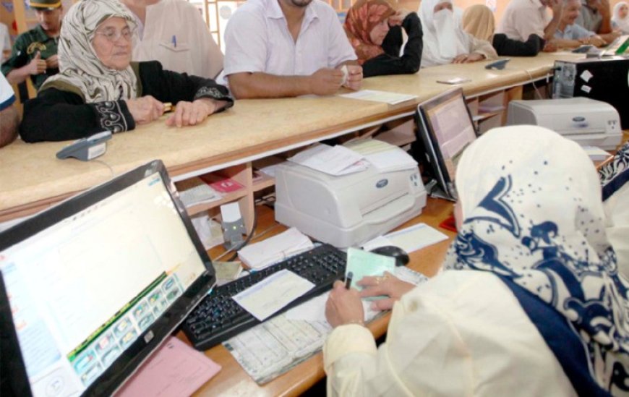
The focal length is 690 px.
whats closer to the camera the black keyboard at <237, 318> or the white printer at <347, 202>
Looks like the black keyboard.
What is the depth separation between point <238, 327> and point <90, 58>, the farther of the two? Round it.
Point <90, 58> is 41 cm farther back.
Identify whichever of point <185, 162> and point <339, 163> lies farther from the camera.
Point <339, 163> is more distant.
